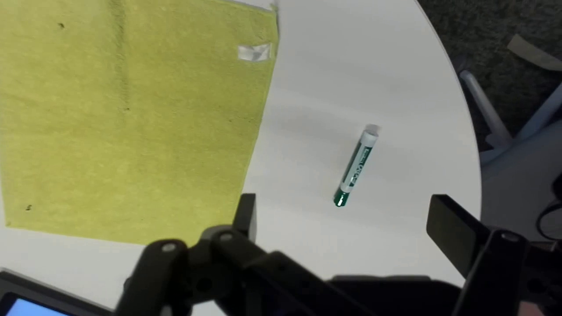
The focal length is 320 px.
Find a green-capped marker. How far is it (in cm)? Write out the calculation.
Pixel: (356, 166)
Edges: (337, 207), (374, 124)
Size in pixels = √((374 - 337)² + (207 - 124)²) = 91 px
Actual size ≈ 13.4 cm
Distance = focal length · actual size / size in pixels = 320 · 13.4 / 91 = 47.1 cm
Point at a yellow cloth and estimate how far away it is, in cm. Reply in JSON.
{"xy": [131, 131], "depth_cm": 40.8}
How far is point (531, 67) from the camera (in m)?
1.158
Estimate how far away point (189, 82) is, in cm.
38.2
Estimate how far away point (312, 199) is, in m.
0.474
